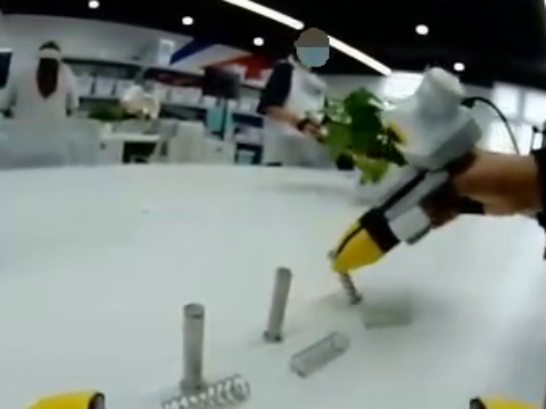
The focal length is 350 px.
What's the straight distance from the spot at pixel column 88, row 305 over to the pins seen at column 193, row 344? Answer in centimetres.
Estimated: 14.3 centimetres.
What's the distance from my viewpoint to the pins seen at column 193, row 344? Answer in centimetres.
17.6 centimetres from the camera.
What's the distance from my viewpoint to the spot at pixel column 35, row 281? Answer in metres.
Somewhere near 0.276 metres.
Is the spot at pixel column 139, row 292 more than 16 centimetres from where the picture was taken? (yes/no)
yes
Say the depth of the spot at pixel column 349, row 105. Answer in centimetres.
The spot at pixel column 349, row 105 sits about 97.7 centimetres away.
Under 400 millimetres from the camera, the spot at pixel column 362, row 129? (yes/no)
no
